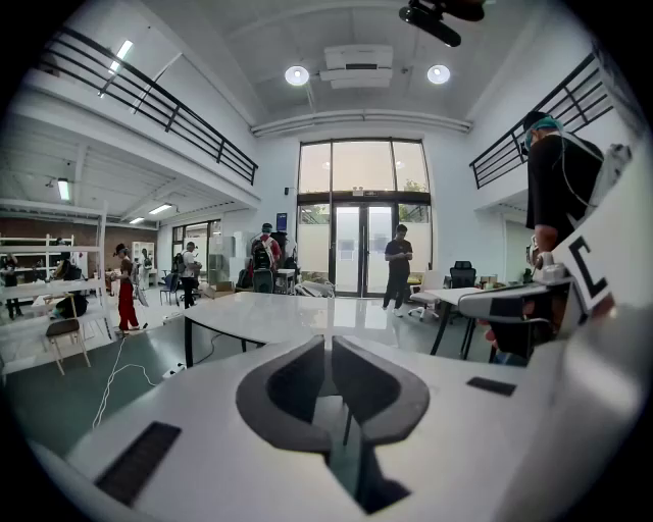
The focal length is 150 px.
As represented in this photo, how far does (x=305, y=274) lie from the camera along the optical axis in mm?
4179

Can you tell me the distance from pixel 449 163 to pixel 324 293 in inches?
190.84

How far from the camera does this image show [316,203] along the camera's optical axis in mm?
4084

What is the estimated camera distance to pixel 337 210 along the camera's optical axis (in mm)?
4034

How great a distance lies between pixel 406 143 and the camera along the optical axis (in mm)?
3672

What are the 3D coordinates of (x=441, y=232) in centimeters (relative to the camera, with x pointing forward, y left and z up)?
(331.4, -284.4, 69.4)

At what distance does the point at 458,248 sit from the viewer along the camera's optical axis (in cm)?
320.8

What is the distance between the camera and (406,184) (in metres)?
3.721

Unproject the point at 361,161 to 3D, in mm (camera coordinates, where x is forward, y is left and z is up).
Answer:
(3855, -966, 2798)

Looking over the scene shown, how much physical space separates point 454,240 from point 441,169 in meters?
1.956

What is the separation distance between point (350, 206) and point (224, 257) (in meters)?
3.617

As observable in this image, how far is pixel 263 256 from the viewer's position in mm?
2305

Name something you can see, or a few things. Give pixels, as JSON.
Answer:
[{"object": "glass doors", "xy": [362, 251]}, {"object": "table", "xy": [274, 318]}]

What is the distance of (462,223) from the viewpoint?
318.4cm

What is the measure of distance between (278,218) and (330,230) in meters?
1.412
